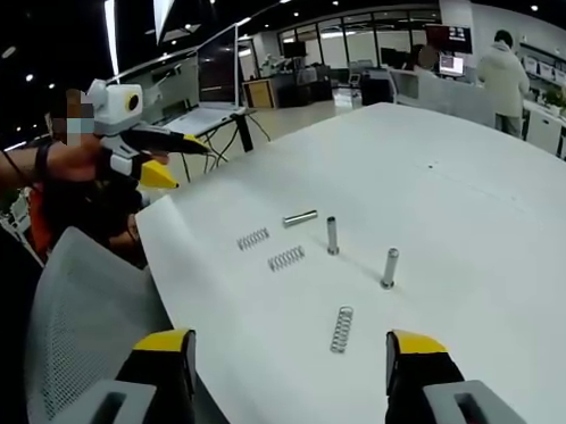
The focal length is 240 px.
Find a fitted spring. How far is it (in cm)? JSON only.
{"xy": [294, 254], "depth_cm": 34.8}
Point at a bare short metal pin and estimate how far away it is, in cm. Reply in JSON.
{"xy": [388, 279], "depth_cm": 26.6}
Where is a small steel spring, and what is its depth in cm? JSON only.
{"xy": [340, 338], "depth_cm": 23.6}
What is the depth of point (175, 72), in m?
4.360
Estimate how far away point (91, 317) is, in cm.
21.3
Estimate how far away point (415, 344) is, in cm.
8.4
